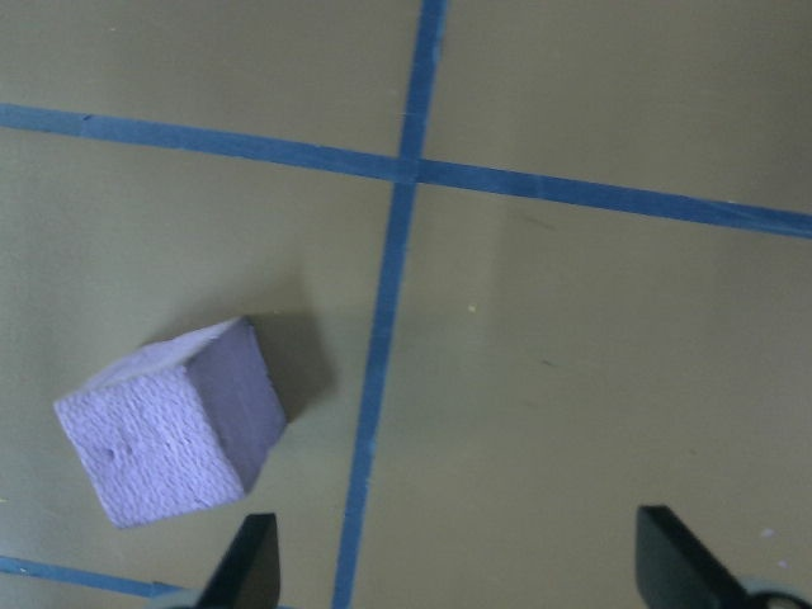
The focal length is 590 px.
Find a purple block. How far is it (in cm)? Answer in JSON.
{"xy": [173, 430], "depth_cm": 20.3}
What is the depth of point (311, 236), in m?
0.257
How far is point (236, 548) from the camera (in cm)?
12.6
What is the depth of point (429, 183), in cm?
24.8
